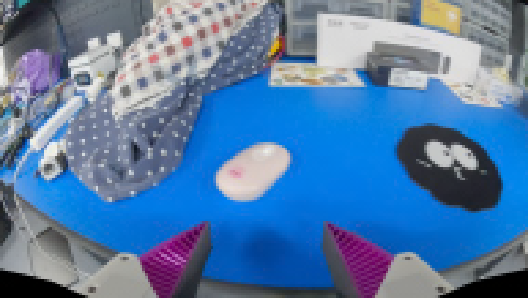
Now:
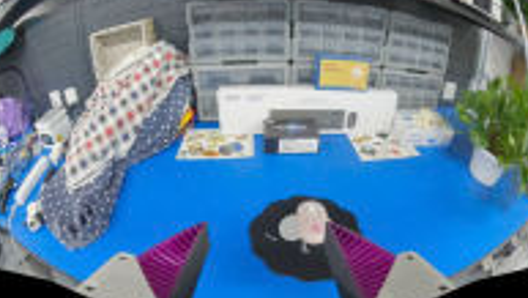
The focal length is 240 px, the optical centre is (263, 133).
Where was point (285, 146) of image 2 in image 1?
[397, 77]
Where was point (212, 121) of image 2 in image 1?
[301, 56]
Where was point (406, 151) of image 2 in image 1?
[492, 102]
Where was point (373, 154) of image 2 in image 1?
[470, 99]
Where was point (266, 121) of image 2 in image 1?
[370, 54]
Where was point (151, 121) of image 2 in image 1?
[240, 39]
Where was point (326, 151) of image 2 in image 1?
[431, 91]
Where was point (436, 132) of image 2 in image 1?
[511, 88]
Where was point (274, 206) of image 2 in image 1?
[412, 132]
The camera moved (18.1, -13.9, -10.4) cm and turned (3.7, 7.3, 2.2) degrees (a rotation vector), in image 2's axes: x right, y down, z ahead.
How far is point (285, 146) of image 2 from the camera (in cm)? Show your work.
In image 1: (397, 77)
Lens distortion: too large to triangulate
Estimated depth ≈ 62.8 cm
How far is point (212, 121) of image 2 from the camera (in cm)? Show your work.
In image 1: (301, 56)
Lens distortion: small
With the camera's turn undone = (301, 56) rotated by (-3.7, -7.3, -2.2) degrees = (267, 73)
Parallax in x = 267 − 212 = 55 px
Pixels from centre = 267 − 263 = 4 px
Depth = (focal length × move right − pixels from centre × move ahead) / parallax = (240 × 18.1 − 4 × (-10.4)) / 55 = (4344 − (-41.6)) / 55 = 4385.6 / 55 = 79.7 cm
